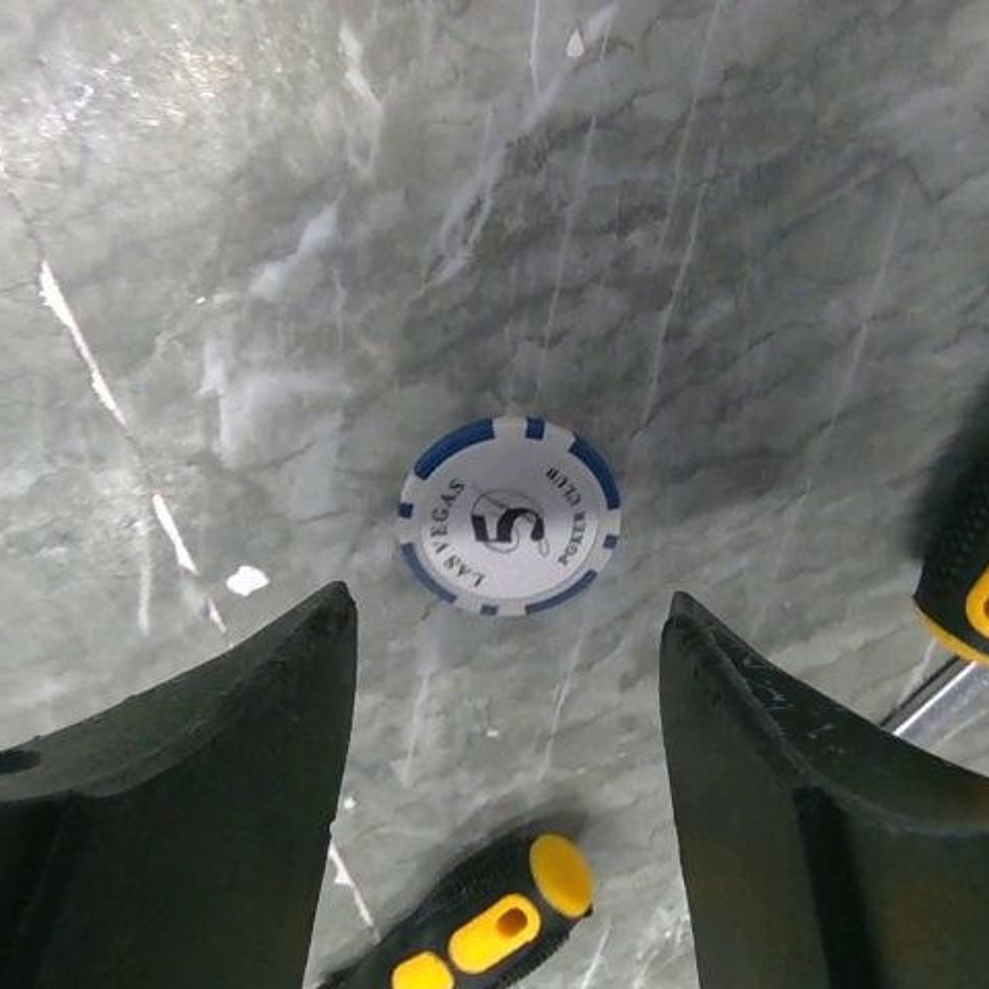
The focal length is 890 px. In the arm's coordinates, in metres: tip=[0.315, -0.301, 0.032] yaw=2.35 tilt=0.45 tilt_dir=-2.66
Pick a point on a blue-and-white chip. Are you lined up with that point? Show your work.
Blue-and-white chip: pixel (507, 509)
Going straight down, the gripper lands at: (500, 553)
Gap right in the image ≈ 0.002 m
Gap up in the image ≈ 0.009 m
Image right, in the arm's axes = (cos(yaw), sin(yaw)) = (cos(2.35), sin(2.35)) = (-0.703, 0.711)
Image up, in the arm's axes = (-sin(yaw), cos(yaw)) = (-0.711, -0.703)
Move = gap right × image right + gap up × image up = 0.002 × (-0.703, 0.711) + 0.009 × (-0.711, -0.703) = (-0.008, -0.005) m
Goal = tip + move = (0.315, -0.301) + (-0.008, -0.005) = (0.307, -0.306) m
Distance to move = √((-0.008)² + (-0.005)²) = 0.009 m
Lined up (within 0.02 m)? 0.009 < 0.02, so yes
